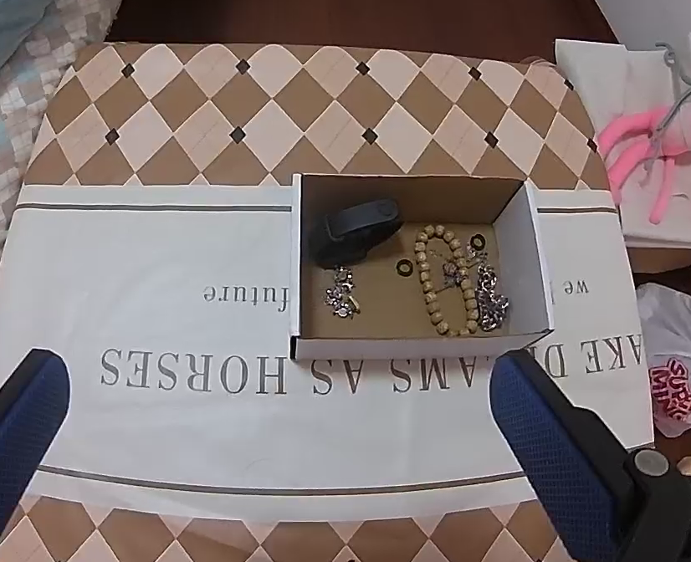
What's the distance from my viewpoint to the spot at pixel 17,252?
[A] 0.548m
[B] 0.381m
B
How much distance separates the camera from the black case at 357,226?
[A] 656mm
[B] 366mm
B
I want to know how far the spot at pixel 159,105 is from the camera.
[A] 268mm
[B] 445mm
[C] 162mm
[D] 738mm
B
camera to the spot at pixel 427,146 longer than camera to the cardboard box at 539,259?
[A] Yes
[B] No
A
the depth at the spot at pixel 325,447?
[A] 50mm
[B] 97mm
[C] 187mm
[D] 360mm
D
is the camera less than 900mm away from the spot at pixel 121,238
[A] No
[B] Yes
B
